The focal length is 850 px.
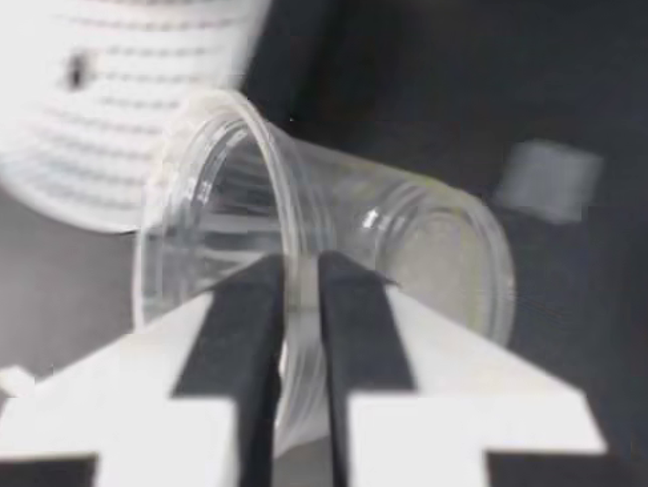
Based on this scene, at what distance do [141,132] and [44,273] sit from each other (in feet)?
0.37

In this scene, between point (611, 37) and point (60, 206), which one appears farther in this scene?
point (60, 206)

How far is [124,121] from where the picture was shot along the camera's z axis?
295 mm

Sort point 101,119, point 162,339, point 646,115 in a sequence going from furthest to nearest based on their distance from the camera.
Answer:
1. point 101,119
2. point 646,115
3. point 162,339

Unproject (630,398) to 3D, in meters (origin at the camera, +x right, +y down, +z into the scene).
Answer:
(0.074, 0.037, 0.206)

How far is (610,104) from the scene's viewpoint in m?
0.21

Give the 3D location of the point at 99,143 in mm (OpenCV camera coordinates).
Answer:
(-81, -36, 304)

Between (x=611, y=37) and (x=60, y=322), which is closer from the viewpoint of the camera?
(x=611, y=37)

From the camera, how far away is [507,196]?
0.745ft

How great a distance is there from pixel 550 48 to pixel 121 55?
14.9 cm

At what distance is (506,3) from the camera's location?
0.756 ft

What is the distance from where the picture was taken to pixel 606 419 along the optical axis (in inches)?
8.24

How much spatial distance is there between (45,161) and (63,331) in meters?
0.08

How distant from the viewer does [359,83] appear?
10.18 inches

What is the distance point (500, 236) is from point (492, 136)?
0.03 meters

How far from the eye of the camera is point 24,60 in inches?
13.09

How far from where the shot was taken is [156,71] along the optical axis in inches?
11.19
